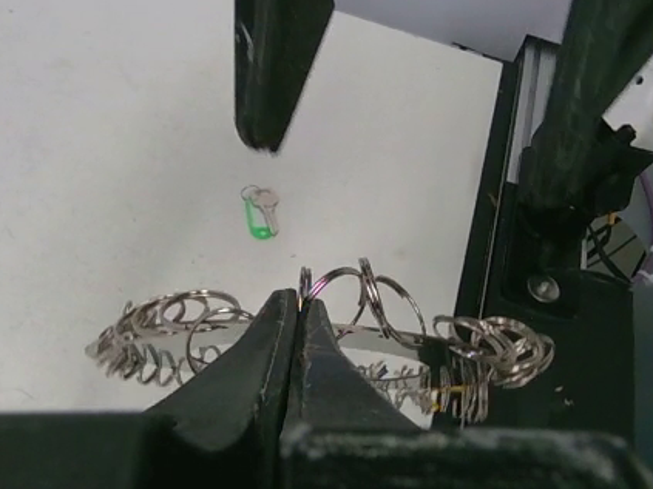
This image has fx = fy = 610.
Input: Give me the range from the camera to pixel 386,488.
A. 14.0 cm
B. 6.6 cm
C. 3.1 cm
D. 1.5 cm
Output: C
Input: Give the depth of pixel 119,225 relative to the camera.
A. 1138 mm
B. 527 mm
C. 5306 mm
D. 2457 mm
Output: B
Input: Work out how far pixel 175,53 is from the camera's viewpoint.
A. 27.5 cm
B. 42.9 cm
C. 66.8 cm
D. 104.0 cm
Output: C
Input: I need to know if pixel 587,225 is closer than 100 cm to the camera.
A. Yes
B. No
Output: A
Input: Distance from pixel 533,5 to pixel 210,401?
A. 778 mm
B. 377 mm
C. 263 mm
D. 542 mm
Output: A
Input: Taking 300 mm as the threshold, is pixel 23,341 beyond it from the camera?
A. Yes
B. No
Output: A
